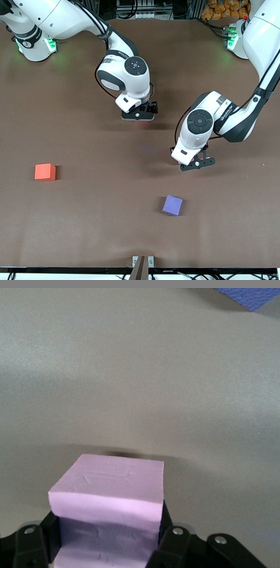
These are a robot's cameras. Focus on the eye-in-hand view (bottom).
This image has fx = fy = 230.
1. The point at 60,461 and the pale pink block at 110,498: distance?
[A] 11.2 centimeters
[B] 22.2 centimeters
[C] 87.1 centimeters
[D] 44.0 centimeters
[A]
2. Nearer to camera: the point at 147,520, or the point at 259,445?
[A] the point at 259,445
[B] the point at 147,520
[B]
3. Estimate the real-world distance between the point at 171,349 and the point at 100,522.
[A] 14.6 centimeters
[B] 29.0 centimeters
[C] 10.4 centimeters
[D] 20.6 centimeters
[A]
